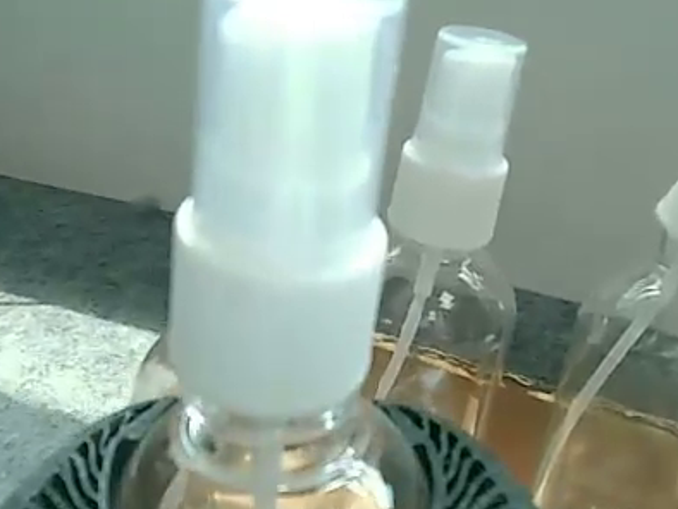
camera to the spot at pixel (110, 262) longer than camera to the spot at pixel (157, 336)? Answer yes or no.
yes
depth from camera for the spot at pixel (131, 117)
389 mm or so.
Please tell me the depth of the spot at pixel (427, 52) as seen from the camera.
Depth: 331 mm.
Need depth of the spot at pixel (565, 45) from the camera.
Depth: 313 mm.
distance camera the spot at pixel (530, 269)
It's about 356 mm away.
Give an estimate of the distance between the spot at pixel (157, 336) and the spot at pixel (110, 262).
They're about 64 mm apart.
